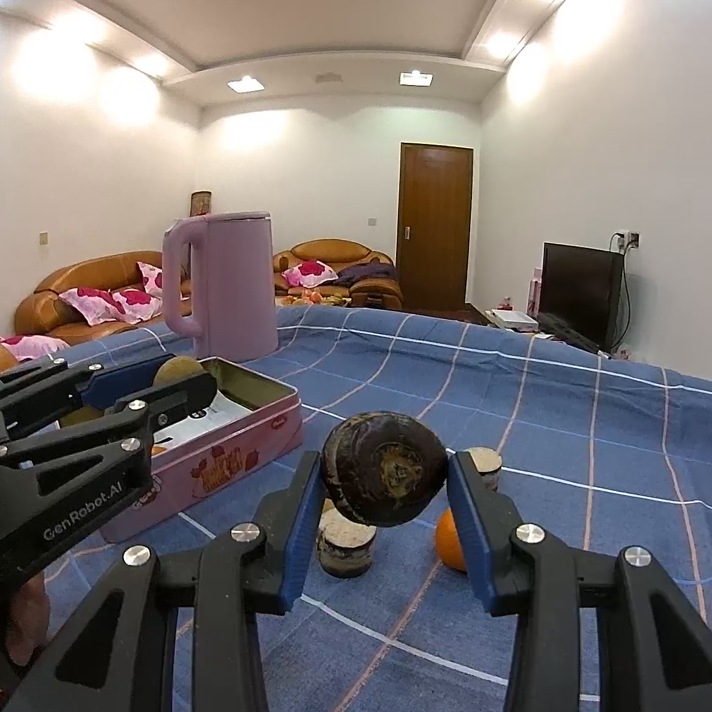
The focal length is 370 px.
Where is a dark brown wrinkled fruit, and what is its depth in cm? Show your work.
Pixel: (384, 466)
Edges: (384, 412), (384, 526)
Size in pixels = 526 - 412 = 114 px
Actual size ~ 3.6 cm
Distance from the camera = focal length * actual size / size in pixels = 370 * 3.6 / 114 = 11.7 cm
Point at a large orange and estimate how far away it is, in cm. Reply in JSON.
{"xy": [445, 537], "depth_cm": 19.3}
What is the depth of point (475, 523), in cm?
8.3
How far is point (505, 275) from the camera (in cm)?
326.5
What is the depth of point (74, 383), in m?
0.132
